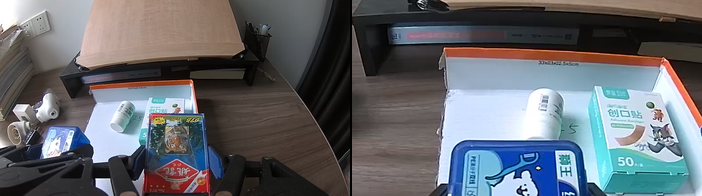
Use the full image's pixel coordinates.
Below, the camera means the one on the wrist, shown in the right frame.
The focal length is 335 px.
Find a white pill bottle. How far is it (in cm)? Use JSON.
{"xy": [544, 114], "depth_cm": 26.9}
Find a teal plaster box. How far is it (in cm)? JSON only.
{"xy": [636, 141], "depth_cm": 25.6}
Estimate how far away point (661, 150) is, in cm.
25.2
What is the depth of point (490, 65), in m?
0.313
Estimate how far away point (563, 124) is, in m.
0.306
